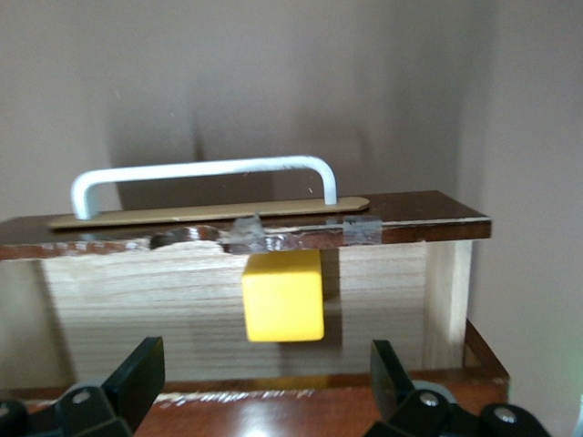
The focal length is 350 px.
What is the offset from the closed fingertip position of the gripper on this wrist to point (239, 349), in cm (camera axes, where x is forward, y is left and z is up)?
(12.3, 3.4, -4.6)

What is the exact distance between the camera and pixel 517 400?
44.8cm

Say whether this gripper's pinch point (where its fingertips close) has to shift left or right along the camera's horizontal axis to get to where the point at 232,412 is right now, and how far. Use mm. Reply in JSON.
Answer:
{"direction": "left", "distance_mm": 24}

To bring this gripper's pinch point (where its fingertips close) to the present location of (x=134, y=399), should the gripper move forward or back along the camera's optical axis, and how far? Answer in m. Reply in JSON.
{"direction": "back", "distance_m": 0.042}

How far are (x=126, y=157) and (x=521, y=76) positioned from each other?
15.78 inches

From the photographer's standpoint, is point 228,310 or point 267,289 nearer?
point 267,289

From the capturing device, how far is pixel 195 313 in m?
0.28

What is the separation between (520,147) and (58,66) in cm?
46.6

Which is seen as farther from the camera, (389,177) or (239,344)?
(389,177)

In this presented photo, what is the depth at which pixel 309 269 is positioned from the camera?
0.22 metres

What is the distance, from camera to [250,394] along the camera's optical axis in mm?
198

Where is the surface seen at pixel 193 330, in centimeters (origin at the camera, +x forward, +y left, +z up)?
(28.3, 8.1, -8.9)

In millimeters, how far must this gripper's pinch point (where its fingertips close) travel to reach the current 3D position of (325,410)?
67

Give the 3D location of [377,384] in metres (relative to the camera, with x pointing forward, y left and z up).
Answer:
(0.135, -0.032, -0.063)

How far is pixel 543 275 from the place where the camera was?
39.2 centimetres

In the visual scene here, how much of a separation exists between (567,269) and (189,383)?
0.41 metres

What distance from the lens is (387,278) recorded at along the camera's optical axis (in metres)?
0.26

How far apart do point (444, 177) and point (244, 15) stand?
0.824 feet

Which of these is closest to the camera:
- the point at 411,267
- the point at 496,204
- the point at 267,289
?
the point at 267,289

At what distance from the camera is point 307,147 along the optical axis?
1.182ft

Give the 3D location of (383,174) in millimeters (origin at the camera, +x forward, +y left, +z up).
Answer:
(365, -93, 47)

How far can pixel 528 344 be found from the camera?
0.42m

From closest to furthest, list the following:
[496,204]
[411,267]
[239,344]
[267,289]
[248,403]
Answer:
[248,403], [267,289], [411,267], [239,344], [496,204]

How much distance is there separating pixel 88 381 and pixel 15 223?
15.1 cm

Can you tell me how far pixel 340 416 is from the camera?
0.660ft

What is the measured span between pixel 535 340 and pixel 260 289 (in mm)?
379

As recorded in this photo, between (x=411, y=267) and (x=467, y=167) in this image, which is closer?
(x=411, y=267)
